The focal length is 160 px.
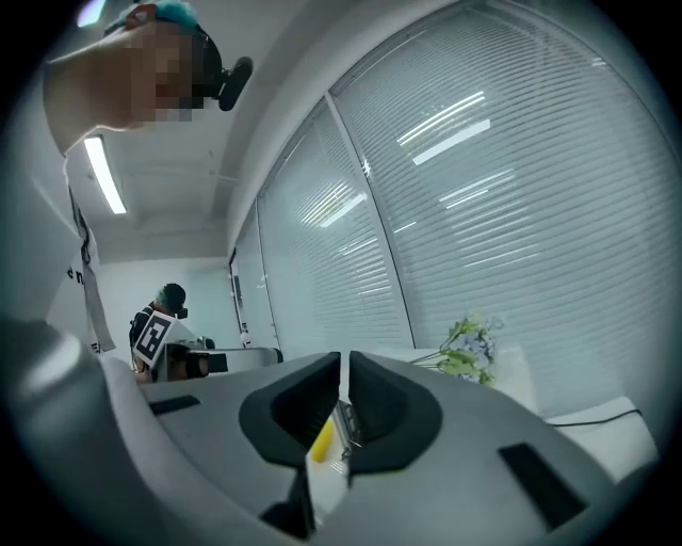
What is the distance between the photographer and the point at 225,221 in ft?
10.140

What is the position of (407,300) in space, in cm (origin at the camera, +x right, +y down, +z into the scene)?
(22.2, 9.3, 52.1)

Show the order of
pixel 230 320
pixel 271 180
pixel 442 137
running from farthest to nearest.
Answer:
pixel 230 320, pixel 271 180, pixel 442 137

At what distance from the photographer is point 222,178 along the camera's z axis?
2.108 metres

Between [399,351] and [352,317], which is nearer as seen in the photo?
[399,351]

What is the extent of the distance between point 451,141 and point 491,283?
0.456m

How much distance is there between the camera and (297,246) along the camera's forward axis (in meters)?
0.991

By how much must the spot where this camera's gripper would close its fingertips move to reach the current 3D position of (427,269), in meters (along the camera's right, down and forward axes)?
(0.276, -0.065, 0.364)

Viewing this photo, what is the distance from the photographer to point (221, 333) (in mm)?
2399

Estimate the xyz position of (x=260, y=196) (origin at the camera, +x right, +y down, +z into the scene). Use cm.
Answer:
(-86.0, -80.1, 148.8)

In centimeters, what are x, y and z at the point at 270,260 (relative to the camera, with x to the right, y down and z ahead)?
(-63.0, -10.7, 132.8)

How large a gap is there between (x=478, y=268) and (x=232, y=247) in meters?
3.195

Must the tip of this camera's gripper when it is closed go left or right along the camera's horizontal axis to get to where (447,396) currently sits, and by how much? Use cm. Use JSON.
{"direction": "right", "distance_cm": 4.9}

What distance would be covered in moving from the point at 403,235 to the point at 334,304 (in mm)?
458

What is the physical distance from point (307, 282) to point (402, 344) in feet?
2.027

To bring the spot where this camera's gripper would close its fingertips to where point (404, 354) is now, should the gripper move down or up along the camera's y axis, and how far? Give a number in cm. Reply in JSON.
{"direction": "down", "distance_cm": 22.2}

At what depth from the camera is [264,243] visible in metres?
1.411

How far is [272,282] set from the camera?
1312mm

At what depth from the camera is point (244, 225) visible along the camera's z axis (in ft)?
6.391

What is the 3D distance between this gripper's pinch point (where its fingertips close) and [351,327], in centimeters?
63.3

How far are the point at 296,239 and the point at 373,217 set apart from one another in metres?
0.577

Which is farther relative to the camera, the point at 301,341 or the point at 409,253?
the point at 301,341

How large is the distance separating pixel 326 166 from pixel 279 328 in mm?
1250

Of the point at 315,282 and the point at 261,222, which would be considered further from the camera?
the point at 261,222

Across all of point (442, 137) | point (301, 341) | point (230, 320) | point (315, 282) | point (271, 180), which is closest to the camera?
point (442, 137)

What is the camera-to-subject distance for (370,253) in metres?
0.617

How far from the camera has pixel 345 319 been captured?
2.383 ft
